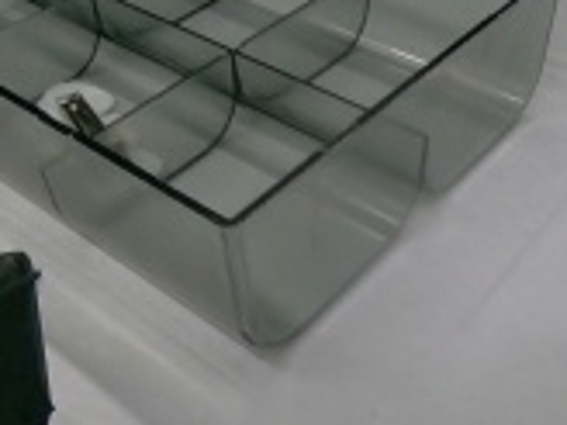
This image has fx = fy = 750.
### How far is pixel (530, 243) from where the picture was taken (centimetres)? A rough figure will do.
I'd say 18 cm.

### How far from pixel (333, 202) is pixel (530, 243) (centimetres)? A rough figure will do.
Just about 6 cm.

### Which is the closer of the two, pixel (281, 119) or pixel (333, 202)?
Pixel (333, 202), by the look of it.

### Estimate the camera's range to pixel (112, 202). (Unit: centimetres) A rough figure will do.
Close to 15 cm.

### hey which is further back, pixel (565, 347) or pixel (178, 67)
Pixel (178, 67) is the more distant one.

### Distance, pixel (112, 202) to pixel (178, 67) (centimetres)? A rough figure will do.
Around 8 cm, point to point.

### camera to pixel (409, 39) distance pls
(Unit: centimetres) A rough figure will do.
Around 23 cm.

### Estimate the true distance between pixel (281, 119) and pixel (565, 347). (Unit: centimetres) A rough figure will do.
Best guess: 9 cm.

